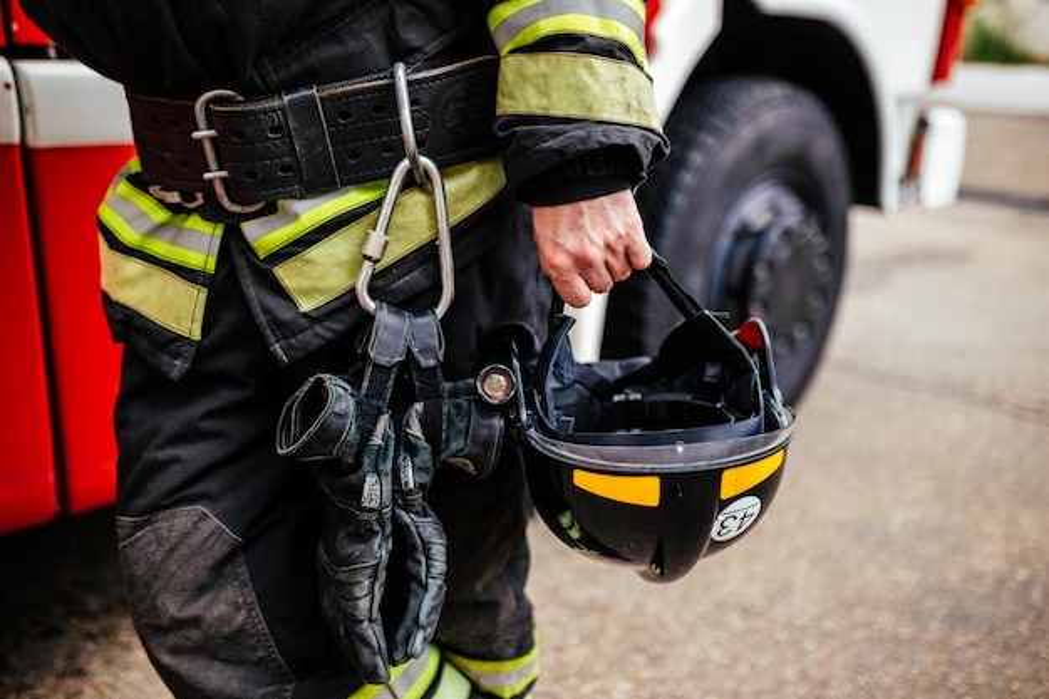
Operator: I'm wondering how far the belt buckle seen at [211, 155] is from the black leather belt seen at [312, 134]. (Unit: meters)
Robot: 0.09 meters
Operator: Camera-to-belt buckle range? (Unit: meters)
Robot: 1.27 meters
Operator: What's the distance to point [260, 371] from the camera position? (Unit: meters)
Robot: 1.34 meters
